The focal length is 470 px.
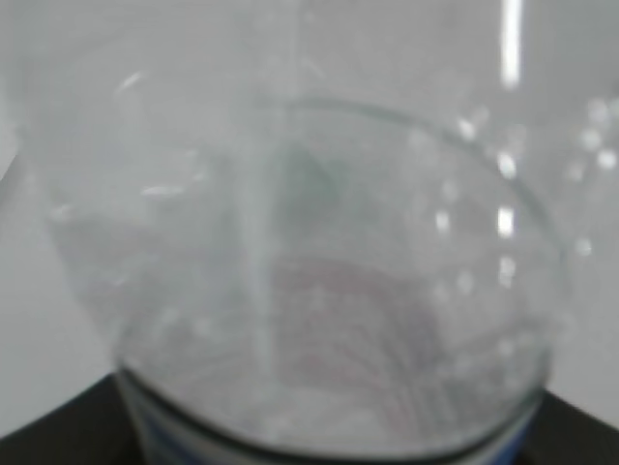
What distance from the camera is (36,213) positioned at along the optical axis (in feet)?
1.524

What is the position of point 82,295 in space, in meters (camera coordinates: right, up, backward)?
(-0.195, -0.069, -0.407)

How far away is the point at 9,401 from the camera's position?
0.353m

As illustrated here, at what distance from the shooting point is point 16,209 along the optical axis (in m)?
0.468

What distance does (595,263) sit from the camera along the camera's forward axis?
417mm

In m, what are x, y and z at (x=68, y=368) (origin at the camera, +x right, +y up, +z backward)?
(-0.188, -0.119, -0.369)

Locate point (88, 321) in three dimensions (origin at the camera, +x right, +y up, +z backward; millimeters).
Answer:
(-184, -88, -394)

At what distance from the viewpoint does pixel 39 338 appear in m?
0.384

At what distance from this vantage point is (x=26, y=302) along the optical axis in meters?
0.404

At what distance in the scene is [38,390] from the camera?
35.9 cm

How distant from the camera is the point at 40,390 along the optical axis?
1.177 feet

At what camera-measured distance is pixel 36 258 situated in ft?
1.416
